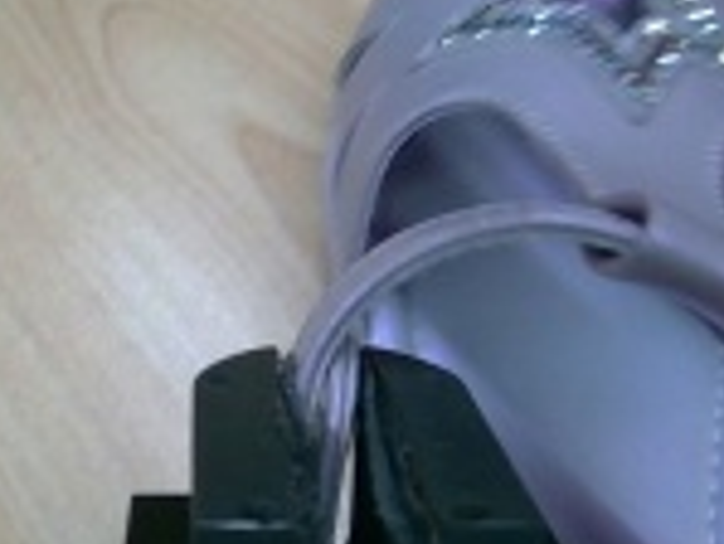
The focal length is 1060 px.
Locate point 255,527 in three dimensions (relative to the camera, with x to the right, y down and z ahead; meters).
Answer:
(-0.008, 0.019, 0.076)

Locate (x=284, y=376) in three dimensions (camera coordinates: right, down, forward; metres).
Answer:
(-0.008, 0.010, 0.103)

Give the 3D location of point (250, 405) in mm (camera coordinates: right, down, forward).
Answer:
(-10, 12, 93)

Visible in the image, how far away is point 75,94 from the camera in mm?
200

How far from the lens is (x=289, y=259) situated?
18.1 cm

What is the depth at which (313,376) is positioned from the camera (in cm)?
10.5

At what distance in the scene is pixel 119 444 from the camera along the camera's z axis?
0.16 m

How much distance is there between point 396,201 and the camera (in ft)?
0.47

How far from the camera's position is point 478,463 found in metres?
0.08

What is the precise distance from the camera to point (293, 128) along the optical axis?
0.20 metres

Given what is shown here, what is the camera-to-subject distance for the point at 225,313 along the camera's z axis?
0.17m

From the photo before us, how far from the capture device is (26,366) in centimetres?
16.8
